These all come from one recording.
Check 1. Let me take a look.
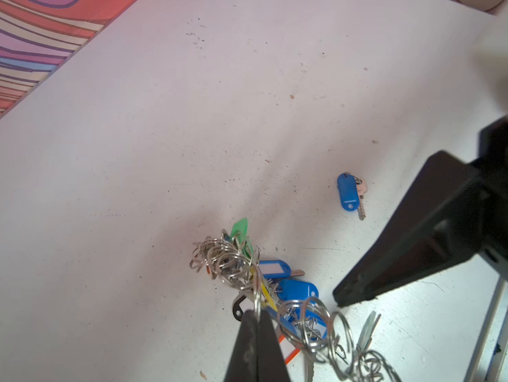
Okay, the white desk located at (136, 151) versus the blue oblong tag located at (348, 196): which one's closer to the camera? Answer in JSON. {"answer": "blue oblong tag"}
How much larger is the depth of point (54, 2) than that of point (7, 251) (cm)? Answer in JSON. {"answer_cm": 9.6}
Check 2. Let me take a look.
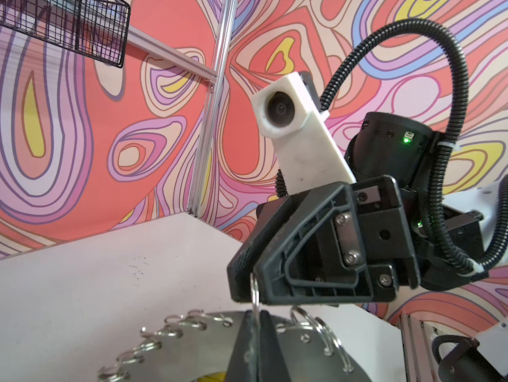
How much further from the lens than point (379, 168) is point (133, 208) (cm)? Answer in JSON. {"answer_cm": 50.1}
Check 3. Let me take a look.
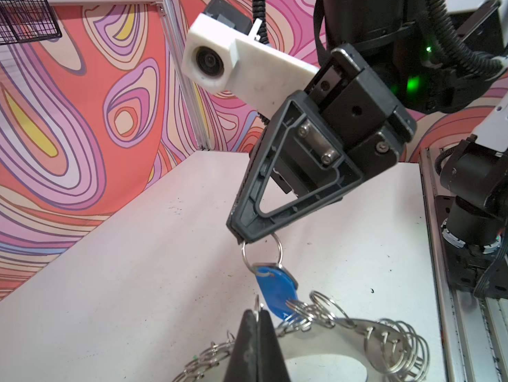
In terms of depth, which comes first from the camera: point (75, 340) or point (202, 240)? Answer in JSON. {"answer": "point (75, 340)"}
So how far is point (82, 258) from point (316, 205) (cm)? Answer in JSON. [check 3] {"answer_cm": 57.4}
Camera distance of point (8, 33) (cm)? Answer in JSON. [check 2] {"answer_cm": 39.5}
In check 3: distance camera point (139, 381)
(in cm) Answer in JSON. {"answer_cm": 29.3}
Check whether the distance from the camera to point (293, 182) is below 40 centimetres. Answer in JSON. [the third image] {"answer": true}
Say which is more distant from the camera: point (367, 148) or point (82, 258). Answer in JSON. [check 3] {"answer": "point (82, 258)"}
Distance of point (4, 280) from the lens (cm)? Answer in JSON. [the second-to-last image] {"answer_cm": 39.7}
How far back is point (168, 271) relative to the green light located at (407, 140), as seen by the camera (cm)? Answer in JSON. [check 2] {"answer_cm": 34.2}
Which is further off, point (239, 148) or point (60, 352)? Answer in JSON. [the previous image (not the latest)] {"answer": "point (239, 148)"}
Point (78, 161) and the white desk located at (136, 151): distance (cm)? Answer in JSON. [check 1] {"answer_cm": 9.0}
